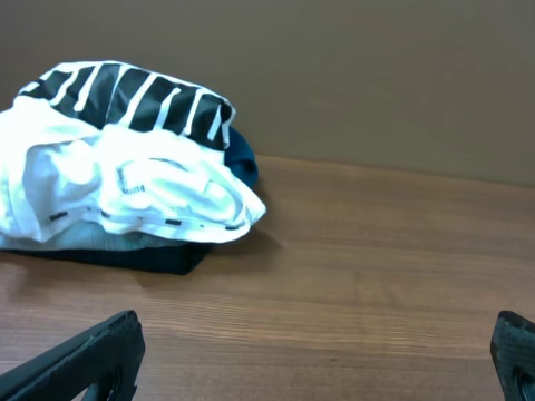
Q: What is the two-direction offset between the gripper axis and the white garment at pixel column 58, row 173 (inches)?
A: Left 8.2in; down 1.3in.
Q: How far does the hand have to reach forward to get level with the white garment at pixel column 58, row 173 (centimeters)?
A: 19.4cm.
